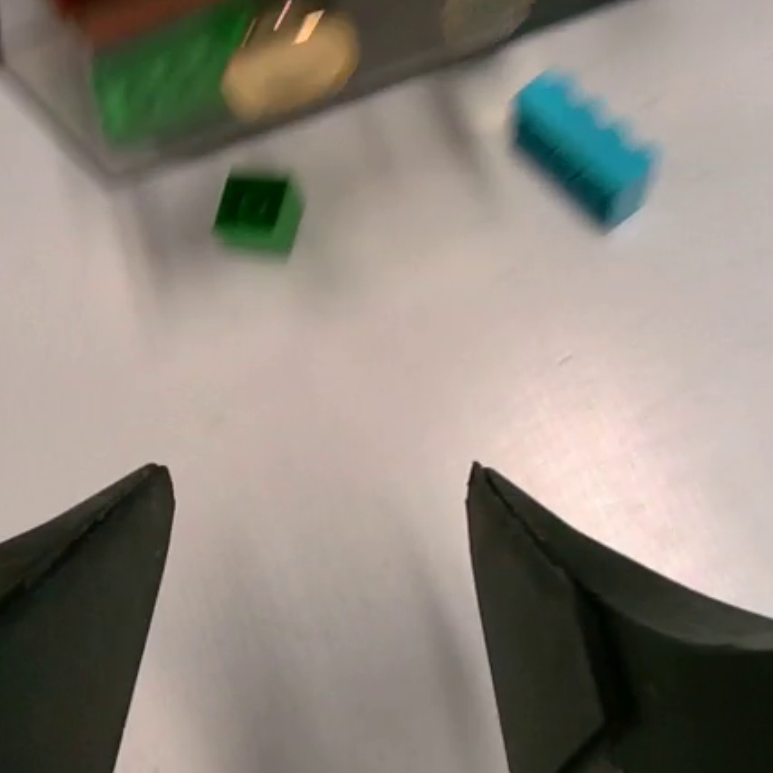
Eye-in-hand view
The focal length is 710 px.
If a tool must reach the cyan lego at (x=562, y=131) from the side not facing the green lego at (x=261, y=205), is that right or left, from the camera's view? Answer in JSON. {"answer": "right"}
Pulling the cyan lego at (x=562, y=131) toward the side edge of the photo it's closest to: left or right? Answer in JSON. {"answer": "right"}
